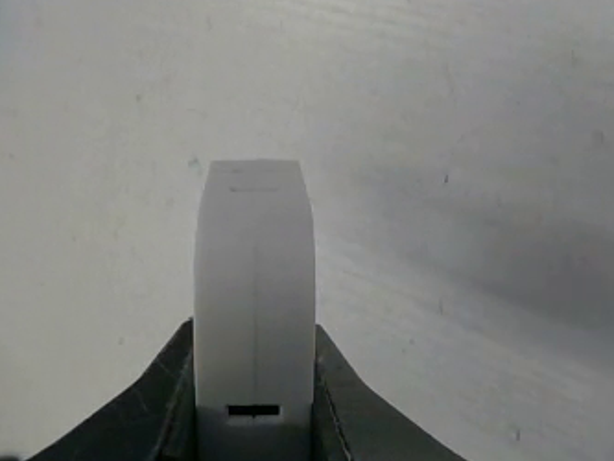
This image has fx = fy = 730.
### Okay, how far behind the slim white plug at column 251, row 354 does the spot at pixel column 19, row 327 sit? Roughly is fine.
About 8 inches

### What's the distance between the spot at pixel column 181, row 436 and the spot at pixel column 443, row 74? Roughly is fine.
About 6 inches

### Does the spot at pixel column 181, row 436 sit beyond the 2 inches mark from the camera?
Yes

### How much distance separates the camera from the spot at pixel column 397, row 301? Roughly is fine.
About 9 inches

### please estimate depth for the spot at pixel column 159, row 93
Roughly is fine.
About 10 inches

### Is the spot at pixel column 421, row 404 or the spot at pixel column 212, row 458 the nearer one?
The spot at pixel column 212, row 458

